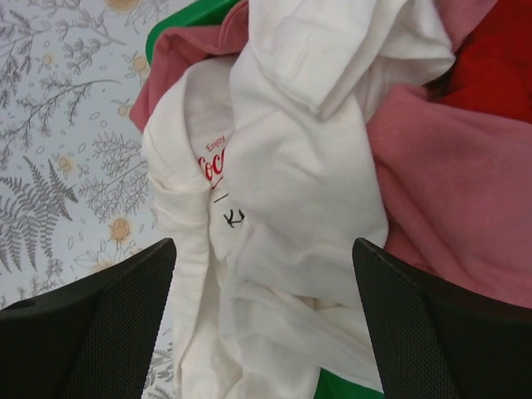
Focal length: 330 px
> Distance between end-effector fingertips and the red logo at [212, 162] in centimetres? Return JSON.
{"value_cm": 6.6}
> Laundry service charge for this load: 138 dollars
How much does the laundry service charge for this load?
The laundry service charges 138 dollars for this load.
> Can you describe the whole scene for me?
A loose pile of crumpled cloth in white, dusty pink, red and green lies on a pale surface printed with plants and small flowers. One white piece has some red and dark printing on it. Two dark gripper fingers reach in from the bottom of the view.
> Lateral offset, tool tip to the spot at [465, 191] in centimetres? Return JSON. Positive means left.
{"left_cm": -8.5}
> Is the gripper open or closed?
Open
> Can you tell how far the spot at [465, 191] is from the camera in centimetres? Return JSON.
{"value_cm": 13.6}
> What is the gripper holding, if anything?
Nothing between its fingers
